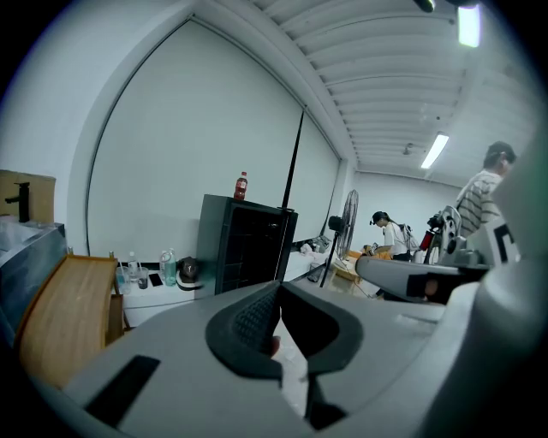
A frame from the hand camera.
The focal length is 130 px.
What's the distance from my viewpoint to pixel (267, 134)?
1.22 m
What's the distance from my viewpoint to pixel (223, 114)?
0.85 m
What's the distance from my viewpoint to pixel (362, 198)?
3.56 m
What's the distance from my viewpoint to pixel (258, 141)?
1.16 m
What's the distance from my viewpoint to pixel (232, 172)?
1.04 m
